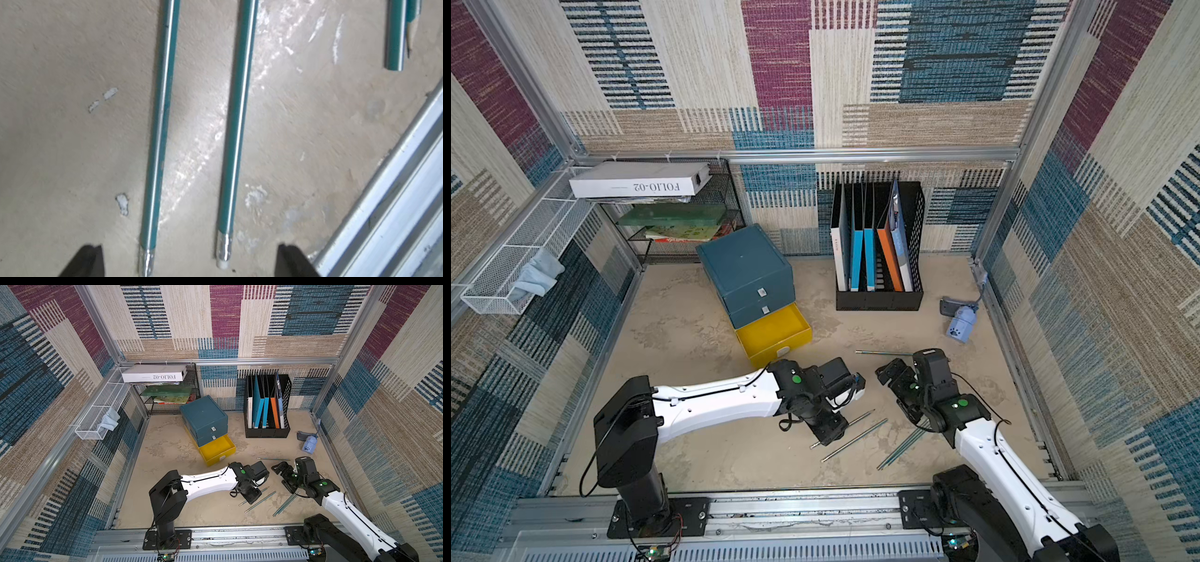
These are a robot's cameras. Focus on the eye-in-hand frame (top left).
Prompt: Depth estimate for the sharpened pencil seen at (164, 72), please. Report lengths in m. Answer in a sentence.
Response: Along the camera's viewing axis, the sharpened pencil seen at (164, 72) is 0.144 metres out.

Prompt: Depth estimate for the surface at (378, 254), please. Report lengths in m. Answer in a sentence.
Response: Along the camera's viewing axis, the surface at (378, 254) is 0.212 metres out.

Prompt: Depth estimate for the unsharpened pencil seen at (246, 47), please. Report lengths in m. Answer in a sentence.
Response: Along the camera's viewing axis, the unsharpened pencil seen at (246, 47) is 0.149 metres out.

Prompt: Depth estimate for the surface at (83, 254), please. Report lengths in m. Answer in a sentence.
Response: Along the camera's viewing axis, the surface at (83, 254) is 0.089 metres out.

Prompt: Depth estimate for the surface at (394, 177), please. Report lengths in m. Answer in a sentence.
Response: Along the camera's viewing axis, the surface at (394, 177) is 0.197 metres out.

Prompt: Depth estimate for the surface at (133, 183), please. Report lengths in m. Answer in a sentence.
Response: Along the camera's viewing axis, the surface at (133, 183) is 0.159 metres out.

